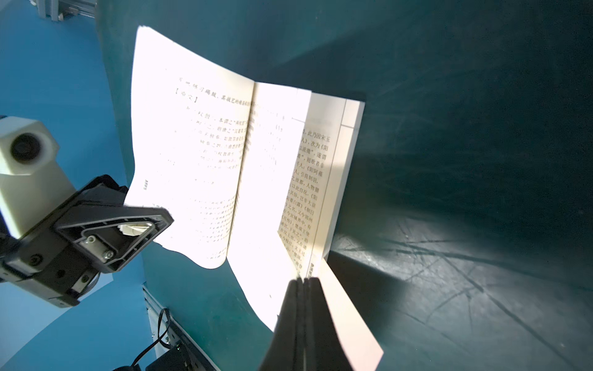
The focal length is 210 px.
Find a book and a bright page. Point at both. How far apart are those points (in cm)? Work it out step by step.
Book: at (244, 148), depth ≈ 16.2 cm
Bright page: at (190, 98), depth ≈ 12.9 cm
Offset across the image ≈ 3.5 cm
Depth offset = 16.2 − 12.9 = 3.3 cm
Distance = √(offset across the image² + depth offset²) = √(3.5² + 3.3²) = 4.8 cm
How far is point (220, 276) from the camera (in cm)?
27.2
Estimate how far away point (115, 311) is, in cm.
57.3
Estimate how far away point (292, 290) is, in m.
0.09
